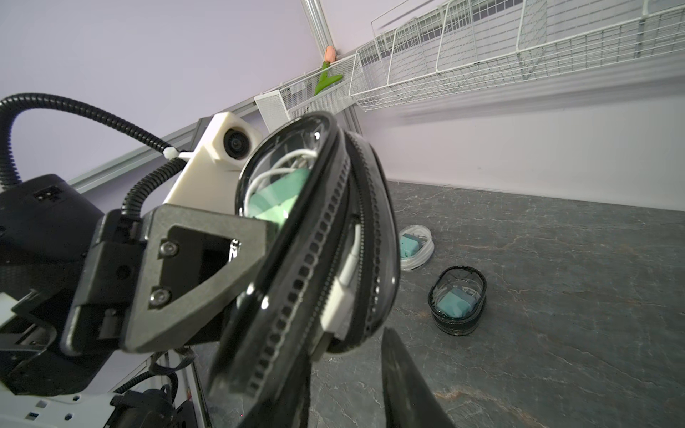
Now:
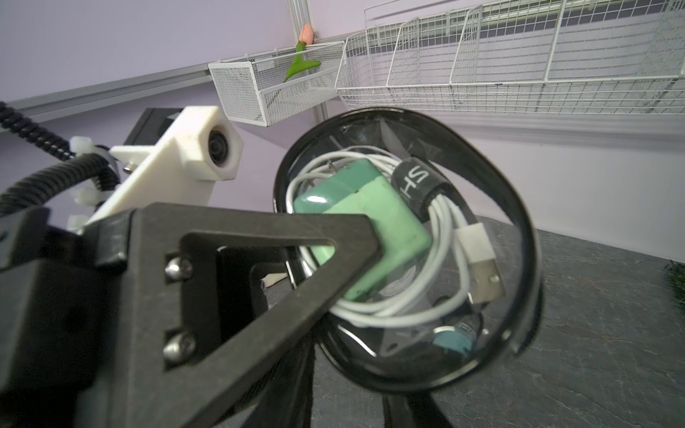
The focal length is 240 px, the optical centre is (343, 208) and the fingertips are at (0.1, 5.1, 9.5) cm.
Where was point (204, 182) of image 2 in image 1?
[232, 171]
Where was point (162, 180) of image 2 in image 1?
[201, 175]
